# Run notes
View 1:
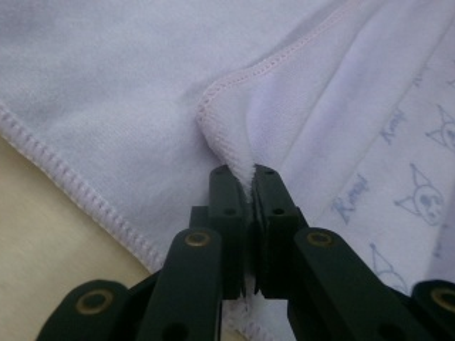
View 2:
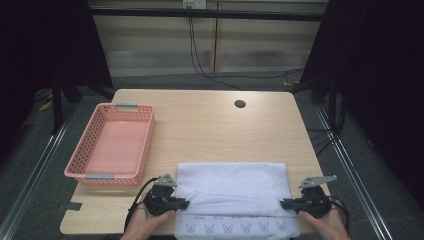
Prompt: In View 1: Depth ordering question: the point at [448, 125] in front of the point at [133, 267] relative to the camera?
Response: Nope.

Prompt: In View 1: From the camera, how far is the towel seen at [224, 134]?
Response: 114 mm.

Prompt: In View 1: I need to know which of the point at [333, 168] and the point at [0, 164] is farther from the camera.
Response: The point at [333, 168].

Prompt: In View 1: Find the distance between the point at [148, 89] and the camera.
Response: 123 mm.

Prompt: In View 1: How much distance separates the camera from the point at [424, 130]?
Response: 200 mm.

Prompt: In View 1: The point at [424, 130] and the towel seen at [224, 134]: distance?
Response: 152 mm.

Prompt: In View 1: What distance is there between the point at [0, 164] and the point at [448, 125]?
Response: 250 mm.

